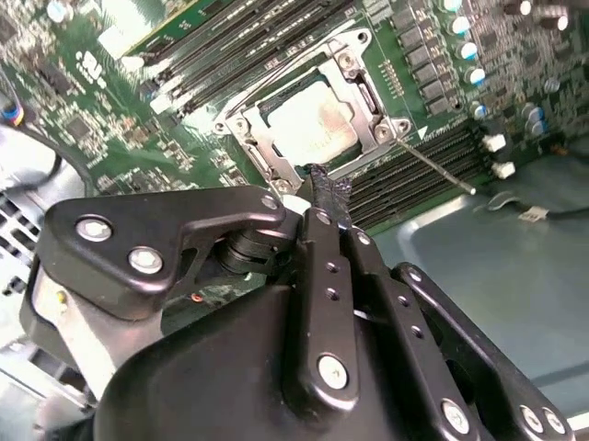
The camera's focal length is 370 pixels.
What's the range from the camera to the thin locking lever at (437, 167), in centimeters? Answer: The camera is 22.5 centimeters from the thin locking lever at (437, 167).
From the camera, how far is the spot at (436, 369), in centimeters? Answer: Around 7.4 centimeters.
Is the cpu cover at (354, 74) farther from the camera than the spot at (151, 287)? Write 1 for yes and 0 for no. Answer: 1
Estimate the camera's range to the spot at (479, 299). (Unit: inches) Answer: Its depth is about 7.1 inches.
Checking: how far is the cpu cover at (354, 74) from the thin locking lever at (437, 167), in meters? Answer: Around 0.077 meters.
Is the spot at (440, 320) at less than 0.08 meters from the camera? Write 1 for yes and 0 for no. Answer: 0
